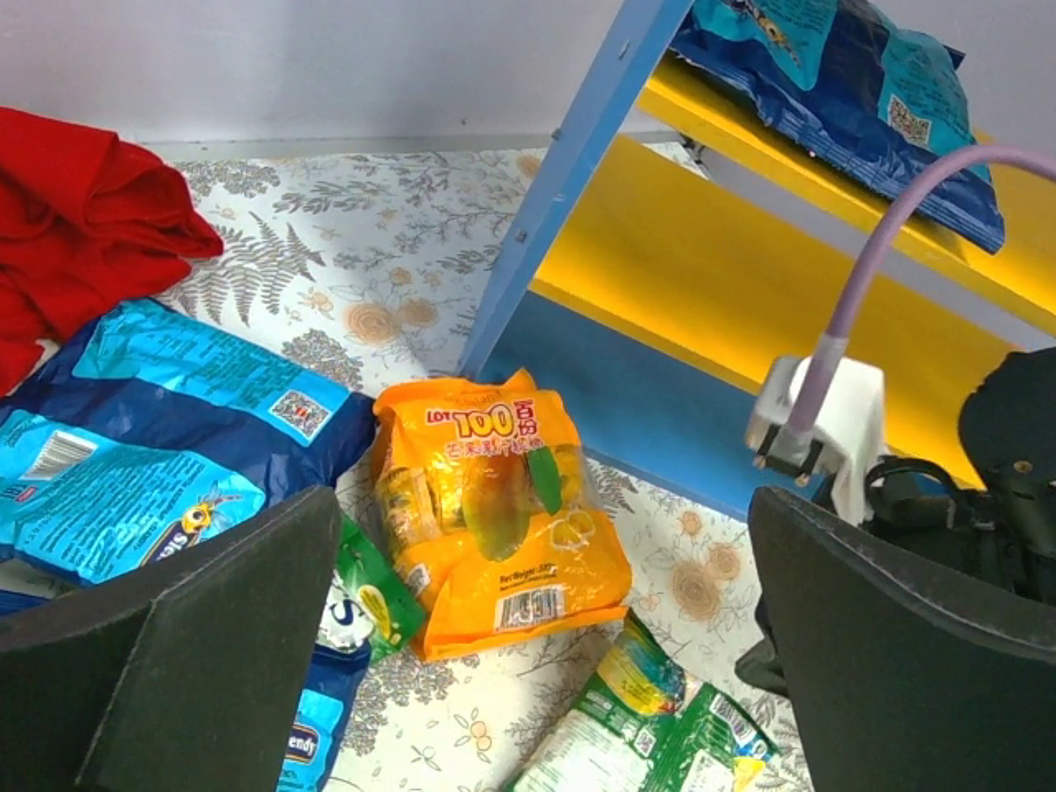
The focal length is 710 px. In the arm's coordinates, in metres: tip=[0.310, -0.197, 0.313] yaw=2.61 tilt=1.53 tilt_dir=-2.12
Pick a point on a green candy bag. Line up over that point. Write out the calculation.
Green candy bag: pixel (372, 614)
Going straight down, the gripper lands at: (330, 745)
Offset right in the image ≈ 0.013 m
Offset up in the image ≈ 0.075 m
Image right, in the arm's axes = (cos(yaw), sin(yaw)) = (cos(2.61), sin(2.61)) = (-0.862, 0.507)
Image up, in the arm's axes = (-sin(yaw), cos(yaw)) = (-0.507, -0.862)
Move = offset right * image right + offset up * image up = 0.013 * (-0.862, 0.507) + 0.075 * (-0.507, -0.862) = (-0.049, -0.058) m
Target = tip + move = (0.310, -0.197) + (-0.049, -0.058) = (0.261, -0.255) m
Length of the move = sqrt((-0.049)^2 + (-0.058)^2) = 0.076 m
Already lined up (within 0.02 m)? 0.076 >= 0.02, so no
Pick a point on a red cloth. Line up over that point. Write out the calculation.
Red cloth: pixel (27, 221)
Going straight down, the gripper lands at: (330, 745)
Offset right in the image ≈ -0.229 m
Offset up in the image ≈ 0.261 m
Image right, in the arm's axes = (cos(yaw), sin(yaw)) = (cos(2.61), sin(2.61)) = (-0.862, 0.507)
Image up, in the arm's axes = (-sin(yaw), cos(yaw)) = (-0.507, -0.862)
Move = offset right * image right + offset up * image up = -0.229 * (-0.862, 0.507) + 0.261 * (-0.507, -0.862) = (0.065, -0.341) m
Target = tip + move = (0.310, -0.197) + (0.065, -0.341) = (0.375, -0.538) m
Length of the move = sqrt(0.065^2 + (-0.341)^2) = 0.347 m
Already lined up (within 0.02 m)? 0.347 >= 0.02, so no
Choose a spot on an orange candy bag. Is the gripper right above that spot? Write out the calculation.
Orange candy bag: pixel (512, 568)
Going straight down, the gripper lands at: (330, 745)
Offset right in the image ≈ 0.079 m
Offset up in the image ≈ 0.095 m
Image right, in the arm's axes = (cos(yaw), sin(yaw)) = (cos(2.61), sin(2.61)) = (-0.862, 0.507)
Image up, in the arm's axes = (-sin(yaw), cos(yaw)) = (-0.507, -0.862)
Move = offset right * image right + offset up * image up = 0.079 * (-0.862, 0.507) + 0.095 * (-0.507, -0.862) = (-0.116, -0.042) m
Target = tip + move = (0.310, -0.197) + (-0.116, -0.042) = (0.194, -0.239) m
Length of the move = sqrt((-0.116)^2 + (-0.042)^2) = 0.123 m
Lined up (within 0.02 m)? 0.123 >= 0.02, so no
